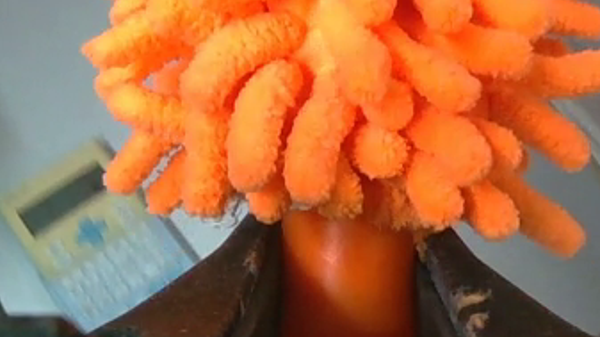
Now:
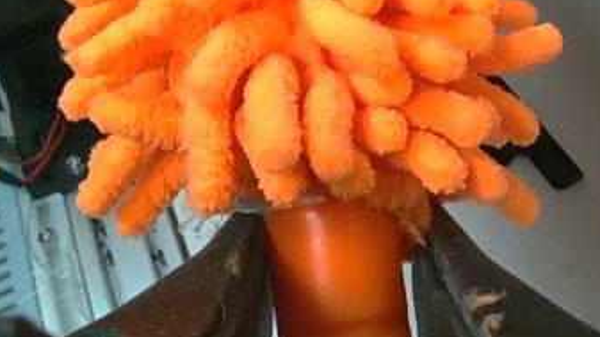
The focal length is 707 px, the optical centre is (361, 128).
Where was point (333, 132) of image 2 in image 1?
moved
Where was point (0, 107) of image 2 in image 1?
out of view
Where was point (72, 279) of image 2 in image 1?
out of view
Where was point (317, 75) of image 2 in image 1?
moved
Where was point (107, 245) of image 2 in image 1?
out of view
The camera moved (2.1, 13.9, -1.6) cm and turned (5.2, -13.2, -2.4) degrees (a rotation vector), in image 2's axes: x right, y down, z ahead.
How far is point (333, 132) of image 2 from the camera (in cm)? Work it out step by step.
Match in image 1: it moved, so can't triangulate
Depth ≈ 10.4 cm
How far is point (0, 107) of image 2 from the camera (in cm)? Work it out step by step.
Match in image 1: out of view, so can't triangulate
Depth ≈ 50.7 cm
